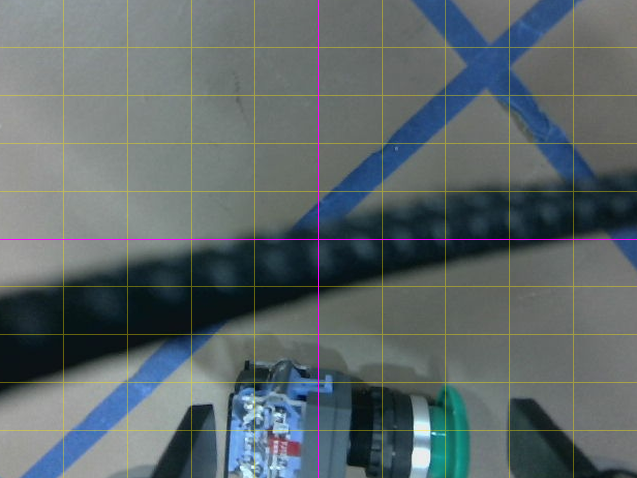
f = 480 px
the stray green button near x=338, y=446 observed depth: 15.5 cm
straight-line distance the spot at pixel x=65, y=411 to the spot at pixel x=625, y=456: 22.1 cm
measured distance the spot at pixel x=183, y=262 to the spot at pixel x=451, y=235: 9.9 cm
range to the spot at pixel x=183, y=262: 17.6 cm
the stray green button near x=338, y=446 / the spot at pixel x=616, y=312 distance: 11.7 cm
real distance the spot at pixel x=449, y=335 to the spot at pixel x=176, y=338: 10.3 cm
